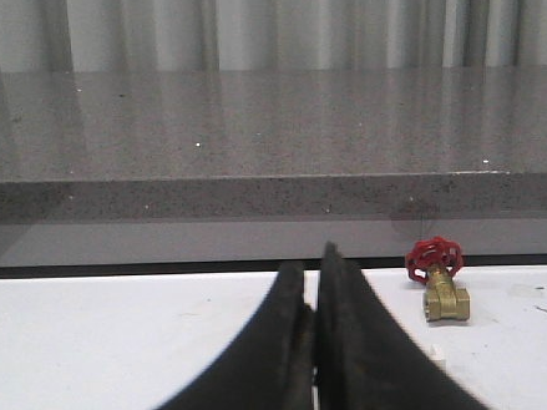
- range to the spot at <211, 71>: 44 inches.
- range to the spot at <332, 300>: 4 inches.
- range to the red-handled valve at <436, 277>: 20 inches.
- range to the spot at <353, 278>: 4 inches.
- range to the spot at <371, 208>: 22 inches.
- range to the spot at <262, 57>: 45 inches.
